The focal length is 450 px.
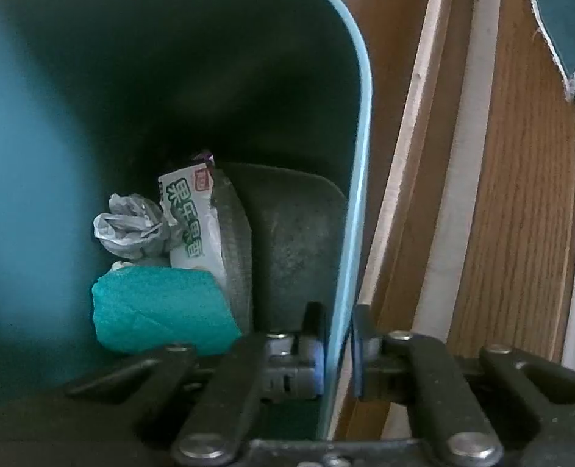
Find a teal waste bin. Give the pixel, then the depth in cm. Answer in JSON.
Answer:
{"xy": [44, 97], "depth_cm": 22.2}

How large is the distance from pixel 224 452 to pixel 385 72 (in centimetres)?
55.4

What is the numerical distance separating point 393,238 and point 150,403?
45.3cm

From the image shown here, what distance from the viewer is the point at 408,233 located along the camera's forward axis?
498mm

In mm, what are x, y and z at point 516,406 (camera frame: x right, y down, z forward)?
(39, 31, 67)

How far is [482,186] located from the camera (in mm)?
356

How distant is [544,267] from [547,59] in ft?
0.567

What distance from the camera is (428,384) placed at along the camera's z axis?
76 mm

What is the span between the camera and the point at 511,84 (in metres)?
0.344

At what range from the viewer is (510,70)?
349 millimetres

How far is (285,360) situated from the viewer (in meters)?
0.102

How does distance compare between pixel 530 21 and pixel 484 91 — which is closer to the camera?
pixel 530 21

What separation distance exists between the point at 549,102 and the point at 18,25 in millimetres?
356

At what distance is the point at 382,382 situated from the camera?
0.098 m

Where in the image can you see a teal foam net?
(160, 311)

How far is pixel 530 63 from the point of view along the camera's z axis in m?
0.324

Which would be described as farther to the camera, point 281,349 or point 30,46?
point 30,46

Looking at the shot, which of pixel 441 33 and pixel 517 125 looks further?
pixel 441 33

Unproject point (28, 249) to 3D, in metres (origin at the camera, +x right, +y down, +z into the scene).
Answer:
(-0.157, 0.011, 0.241)
